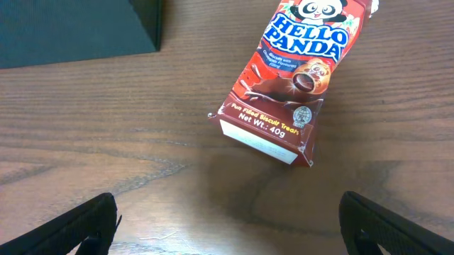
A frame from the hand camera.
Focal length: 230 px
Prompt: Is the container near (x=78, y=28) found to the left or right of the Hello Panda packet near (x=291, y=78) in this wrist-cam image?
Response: left

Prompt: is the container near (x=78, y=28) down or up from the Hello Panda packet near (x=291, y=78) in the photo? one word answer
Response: up

